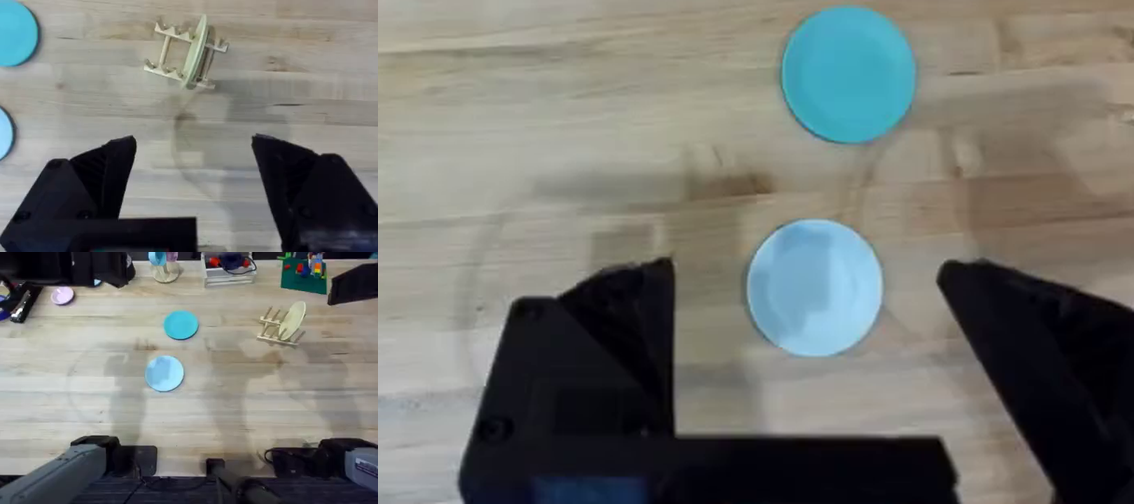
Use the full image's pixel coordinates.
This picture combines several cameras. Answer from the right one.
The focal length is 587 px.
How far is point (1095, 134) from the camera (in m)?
0.515
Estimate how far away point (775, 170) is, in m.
0.497
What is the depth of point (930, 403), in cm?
50.5
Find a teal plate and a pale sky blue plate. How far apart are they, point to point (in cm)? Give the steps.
Teal plate: at (849, 71), depth ~ 49.7 cm
Pale sky blue plate: at (813, 288), depth ~ 49.3 cm
Offset in the image plane ~ 18.5 cm
Depth offset = 49.7 - 49.3 = 0.4 cm
Distance = sqrt(offset in the image plane**2 + depth offset**2) = sqrt(18.5**2 + 0.4**2) = 18.5 cm
